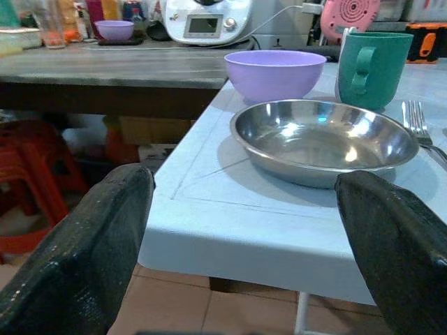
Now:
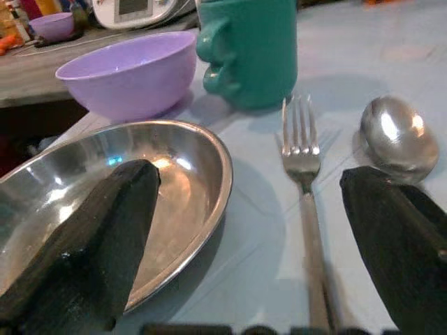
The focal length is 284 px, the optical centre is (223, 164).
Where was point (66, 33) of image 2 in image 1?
[126, 38]
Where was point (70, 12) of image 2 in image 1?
[132, 22]
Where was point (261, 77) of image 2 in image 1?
[381, 88]
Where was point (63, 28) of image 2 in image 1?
[125, 33]
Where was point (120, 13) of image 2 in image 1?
[190, 31]
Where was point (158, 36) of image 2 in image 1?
[280, 52]
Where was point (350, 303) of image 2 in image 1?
out of view
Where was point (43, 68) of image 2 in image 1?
[129, 61]
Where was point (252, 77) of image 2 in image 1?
[377, 87]
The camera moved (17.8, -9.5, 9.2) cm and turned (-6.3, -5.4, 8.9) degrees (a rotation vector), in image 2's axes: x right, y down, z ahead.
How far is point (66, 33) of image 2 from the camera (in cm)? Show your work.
In image 1: (126, 38)
Lens distortion: small
With the camera's turn undone = (126, 38) rotated by (6.3, 5.4, -8.9) degrees = (130, 19)
Parallax in x = 130 − 66 = 64 px
Pixels from centre = 130 − 223 = -93 px
Depth = (focal length × move right − pixels from centre × move ahead) / parallax = (284 × 17.8 − (-93) × 9.2) / 64 = (5055.2 − (-855.6)) / 64 = 5910.8 / 64 = 92.4 cm
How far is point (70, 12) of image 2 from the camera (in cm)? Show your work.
In image 1: (132, 22)
Lens distortion: small
With the camera's turn undone = (132, 22) rotated by (6.3, 5.4, -8.9) degrees = (132, 0)
Parallax in x = 132 − 70 = 62 px
Pixels from centre = 132 − 223 = -91 px
Depth = (focal length × move right − pixels from centre × move ahead) / parallax = (284 × 17.8 − (-91) × 9.2) / 62 = (5055.2 − (-837.2)) / 62 = 5892.4 / 62 = 95.0 cm
